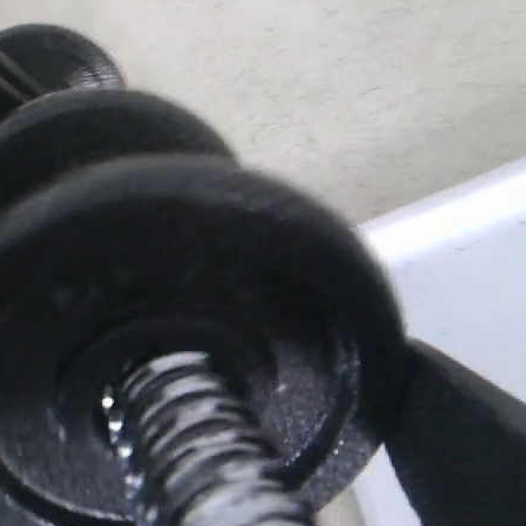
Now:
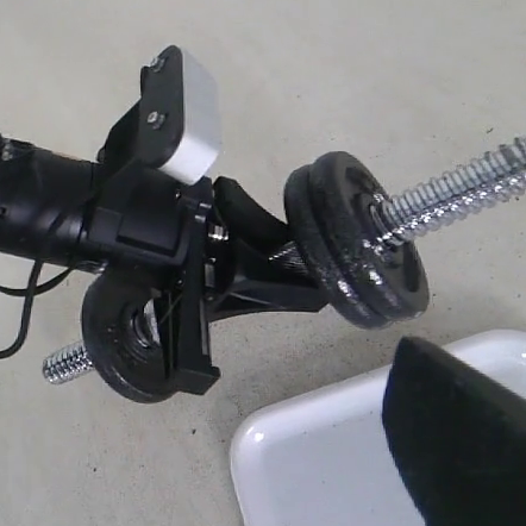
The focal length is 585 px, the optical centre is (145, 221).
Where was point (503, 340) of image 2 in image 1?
out of view
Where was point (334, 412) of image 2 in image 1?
[458, 224]
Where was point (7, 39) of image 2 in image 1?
out of view
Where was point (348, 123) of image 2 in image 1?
out of view
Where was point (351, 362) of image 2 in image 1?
[487, 146]
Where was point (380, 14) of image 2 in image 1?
out of view
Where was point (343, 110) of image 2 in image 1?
out of view
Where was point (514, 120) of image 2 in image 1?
out of view
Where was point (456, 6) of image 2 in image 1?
out of view
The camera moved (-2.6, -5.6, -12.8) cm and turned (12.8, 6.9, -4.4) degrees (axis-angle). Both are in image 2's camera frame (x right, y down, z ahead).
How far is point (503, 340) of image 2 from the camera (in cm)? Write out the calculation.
Same point in image 1: out of view, so can't triangulate
Depth by eye ~ 33.3 cm
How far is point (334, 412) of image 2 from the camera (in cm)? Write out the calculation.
Same point in image 1: (458, 224)
Lens distortion: small
Corrected for the turn = (458, 224) rotated by (-12.8, -6.9, 4.4) degrees = (374, 374)
Parallax in x = 374 - 334 = 40 px
Pixels from centre = 374 - 145 = 229 px
Depth = (focal length * move right - pixels from centre * move ahead) / parallax = (585 * (-2.6) - 229 * (-12.8)) / 40 = (-1521 - (-2931.2)) / 40 = 1410.2 / 40 = 35.3 cm
